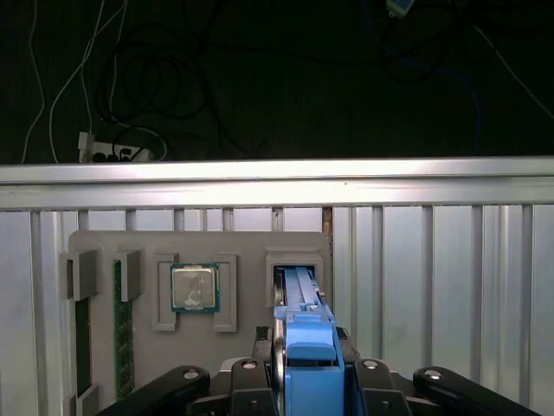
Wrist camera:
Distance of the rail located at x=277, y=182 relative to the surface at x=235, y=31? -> around 1.000 m
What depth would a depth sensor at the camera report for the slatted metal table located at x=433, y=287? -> around 0.276 m
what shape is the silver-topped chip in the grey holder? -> roughly square
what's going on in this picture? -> a gripper with blue fingers is over a grey holder with computer parts on a ridged metal table, with loose cables on the dark floor behind it.
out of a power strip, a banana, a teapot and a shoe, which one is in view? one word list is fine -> power strip
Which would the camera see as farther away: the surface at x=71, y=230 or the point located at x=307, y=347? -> the surface at x=71, y=230
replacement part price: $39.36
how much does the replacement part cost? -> $39.36
